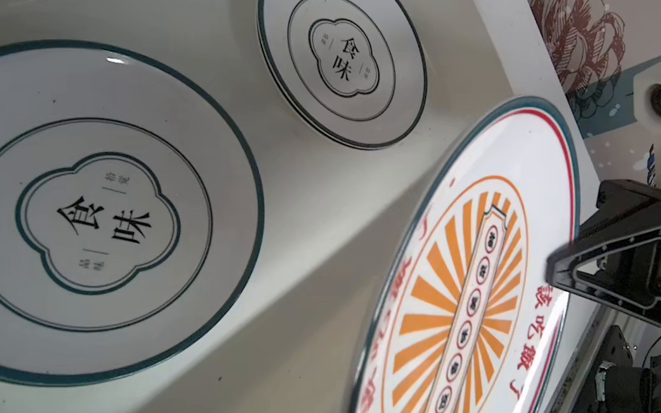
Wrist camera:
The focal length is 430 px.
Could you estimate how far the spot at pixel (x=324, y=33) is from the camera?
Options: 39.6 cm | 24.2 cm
39.6 cm
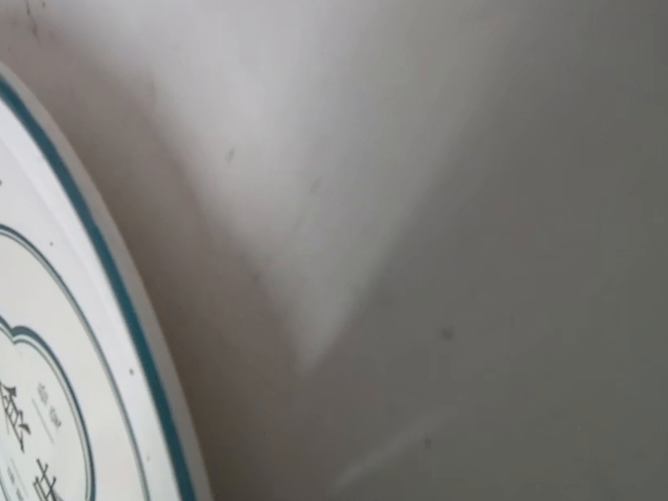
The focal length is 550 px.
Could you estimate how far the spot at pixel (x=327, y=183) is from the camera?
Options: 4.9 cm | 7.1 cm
7.1 cm
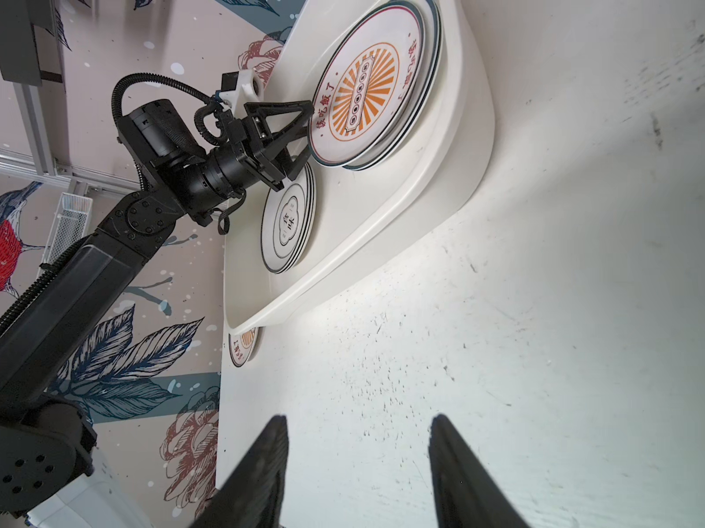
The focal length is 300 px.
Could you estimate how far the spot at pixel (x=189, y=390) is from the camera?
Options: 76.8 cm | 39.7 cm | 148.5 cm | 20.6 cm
76.8 cm
